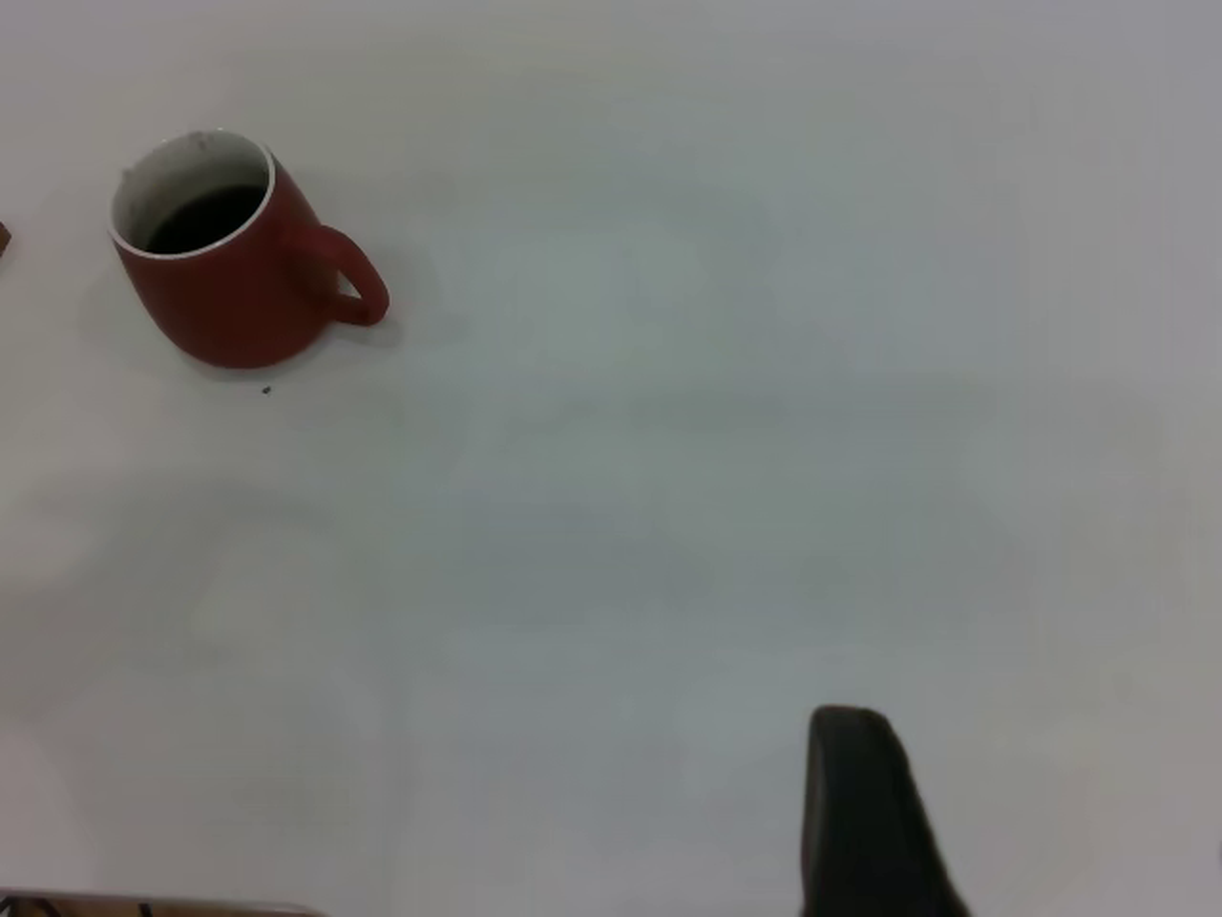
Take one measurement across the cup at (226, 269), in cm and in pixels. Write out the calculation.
True span ≈ 9.6 cm
Edge pixels: (161, 330), (304, 197)
Span in the image = sqrt((304 - 161)^2 + (330 - 197)^2) = 195 px
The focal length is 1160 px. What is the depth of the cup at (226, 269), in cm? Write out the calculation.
Depth = focal length * true span / span in the image = 1160 * 9.6 / 195 = 57.1 cm
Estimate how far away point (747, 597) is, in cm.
50.9
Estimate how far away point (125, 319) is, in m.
0.612
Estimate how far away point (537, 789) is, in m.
0.473
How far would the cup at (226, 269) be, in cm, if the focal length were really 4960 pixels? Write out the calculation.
Depth = focal length * true span / span in the image = 4960 * 9.6 / 195 = 244.2 cm
